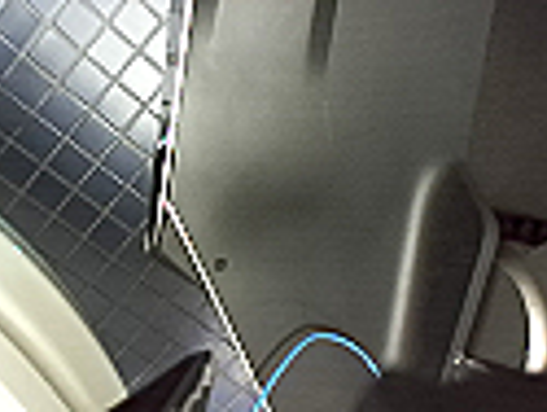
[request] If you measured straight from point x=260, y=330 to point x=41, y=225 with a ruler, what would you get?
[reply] About 434 mm, straight-line.
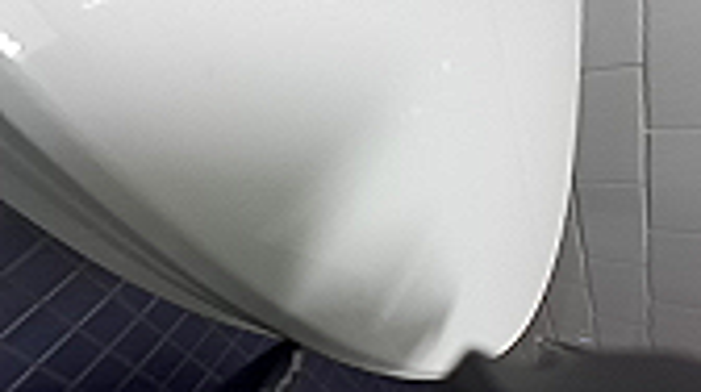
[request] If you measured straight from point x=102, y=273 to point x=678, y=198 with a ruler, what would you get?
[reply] About 735 mm, straight-line.
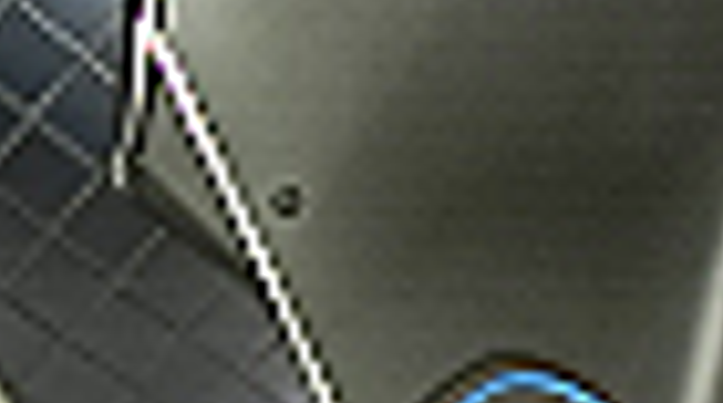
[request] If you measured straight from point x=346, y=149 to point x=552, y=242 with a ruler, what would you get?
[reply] About 73 mm, straight-line.
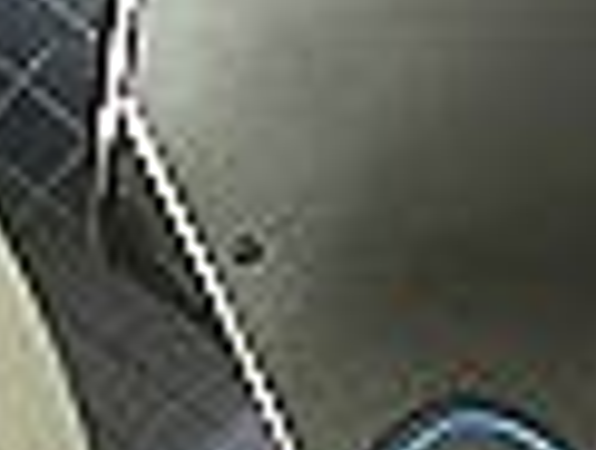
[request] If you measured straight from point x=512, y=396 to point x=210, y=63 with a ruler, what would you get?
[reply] About 149 mm, straight-line.
